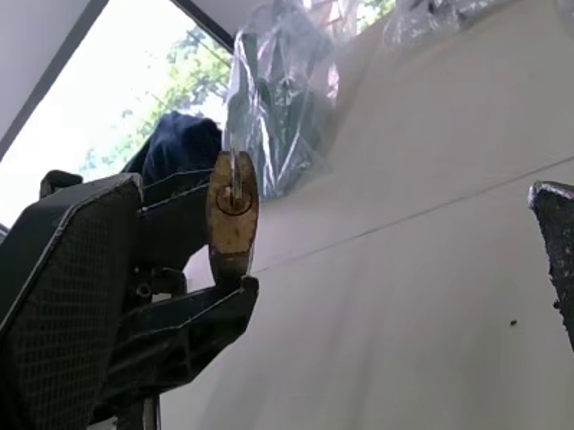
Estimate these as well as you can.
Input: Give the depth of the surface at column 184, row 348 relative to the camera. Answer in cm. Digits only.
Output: 16.1
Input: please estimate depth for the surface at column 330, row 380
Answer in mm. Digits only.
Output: 320
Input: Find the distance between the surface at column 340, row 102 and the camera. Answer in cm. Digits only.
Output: 55.2
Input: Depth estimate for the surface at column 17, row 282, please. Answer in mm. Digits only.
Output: 64
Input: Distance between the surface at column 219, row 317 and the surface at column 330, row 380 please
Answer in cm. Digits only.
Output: 17.4
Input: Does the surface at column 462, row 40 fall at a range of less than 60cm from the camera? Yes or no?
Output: yes
